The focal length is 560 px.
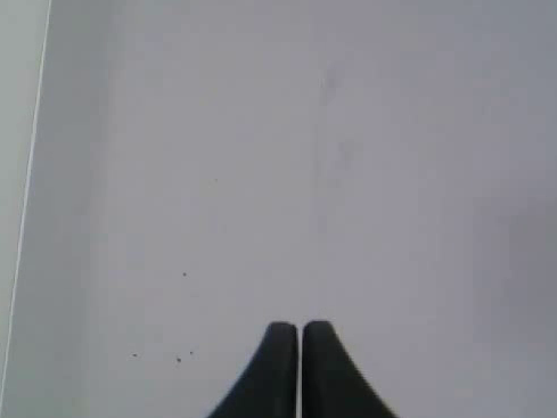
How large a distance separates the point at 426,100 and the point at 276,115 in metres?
0.215

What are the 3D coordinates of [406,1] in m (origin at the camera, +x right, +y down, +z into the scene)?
(0.170, -0.276, 0.743)

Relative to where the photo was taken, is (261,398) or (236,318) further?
(236,318)

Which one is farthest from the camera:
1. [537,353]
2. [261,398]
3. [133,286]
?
[133,286]

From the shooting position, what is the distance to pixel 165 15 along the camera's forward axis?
903 mm

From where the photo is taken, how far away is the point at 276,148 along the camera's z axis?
0.811 m

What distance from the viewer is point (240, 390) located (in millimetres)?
92

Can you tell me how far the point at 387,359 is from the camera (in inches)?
28.28

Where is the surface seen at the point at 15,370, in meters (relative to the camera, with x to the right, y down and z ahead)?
(-0.456, 0.281, 1.011)

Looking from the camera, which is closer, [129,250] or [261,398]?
[261,398]

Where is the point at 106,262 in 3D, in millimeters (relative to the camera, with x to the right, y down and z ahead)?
(-281, 88, 939)

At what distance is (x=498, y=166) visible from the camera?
680 millimetres

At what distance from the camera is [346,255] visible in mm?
756

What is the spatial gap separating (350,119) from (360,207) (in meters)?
0.123

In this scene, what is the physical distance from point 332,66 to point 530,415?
0.506 m

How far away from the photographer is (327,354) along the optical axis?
104mm

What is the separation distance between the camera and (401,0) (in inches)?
29.37

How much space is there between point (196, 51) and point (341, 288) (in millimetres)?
425

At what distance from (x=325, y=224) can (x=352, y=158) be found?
98mm

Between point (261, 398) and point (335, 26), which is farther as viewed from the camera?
point (335, 26)

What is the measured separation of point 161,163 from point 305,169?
24.7 centimetres

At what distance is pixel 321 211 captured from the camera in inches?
30.54

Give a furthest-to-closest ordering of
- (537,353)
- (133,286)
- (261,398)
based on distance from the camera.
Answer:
(133,286)
(537,353)
(261,398)
